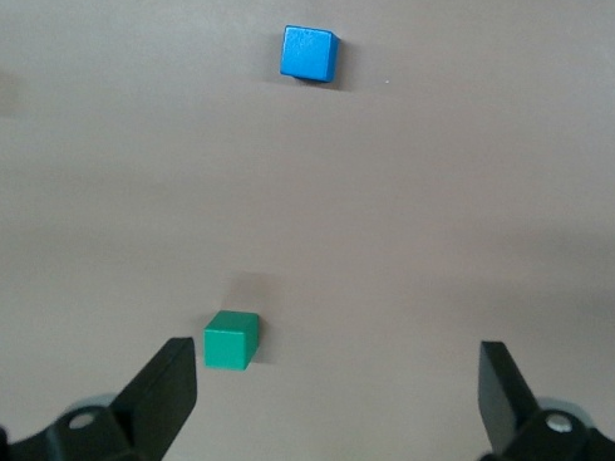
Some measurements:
From the wrist camera's view, on which side of the gripper, right or left, could another object sit while sharing the green cube at x=231, y=341's side?
A) left B) right
=> A
Scanning the photo from top to bottom, do you reach the blue cube at x=309, y=54 after the green cube at x=231, y=341?
A) yes B) no
=> B
